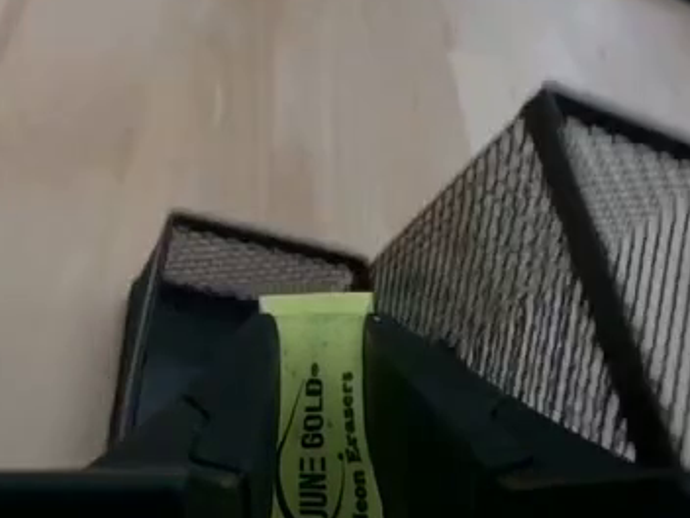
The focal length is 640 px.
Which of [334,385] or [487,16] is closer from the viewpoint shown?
[334,385]

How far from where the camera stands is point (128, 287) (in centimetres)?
16.2

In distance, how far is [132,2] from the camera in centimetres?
22.0

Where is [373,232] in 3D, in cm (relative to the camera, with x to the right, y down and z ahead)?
(0.9, -0.9, 22.1)

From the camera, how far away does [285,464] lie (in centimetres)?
9.2

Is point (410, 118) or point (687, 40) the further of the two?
point (687, 40)

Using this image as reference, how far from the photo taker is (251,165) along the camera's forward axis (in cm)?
20.8

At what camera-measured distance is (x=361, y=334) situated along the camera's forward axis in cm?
9.9

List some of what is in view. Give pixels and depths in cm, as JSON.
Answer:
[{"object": "yellow eraser", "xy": [328, 452], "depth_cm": 9.4}]

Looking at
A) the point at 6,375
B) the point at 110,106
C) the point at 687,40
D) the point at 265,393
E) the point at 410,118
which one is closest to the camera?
the point at 265,393

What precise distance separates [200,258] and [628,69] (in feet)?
1.112

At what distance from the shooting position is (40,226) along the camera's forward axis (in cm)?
15.8

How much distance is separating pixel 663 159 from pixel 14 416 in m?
0.148

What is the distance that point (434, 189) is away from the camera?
249 millimetres

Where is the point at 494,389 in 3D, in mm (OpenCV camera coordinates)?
(17, 15, 78)

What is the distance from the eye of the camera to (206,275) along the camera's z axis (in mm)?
165

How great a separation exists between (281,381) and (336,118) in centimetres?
16.5

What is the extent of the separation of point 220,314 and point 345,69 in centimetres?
13.9
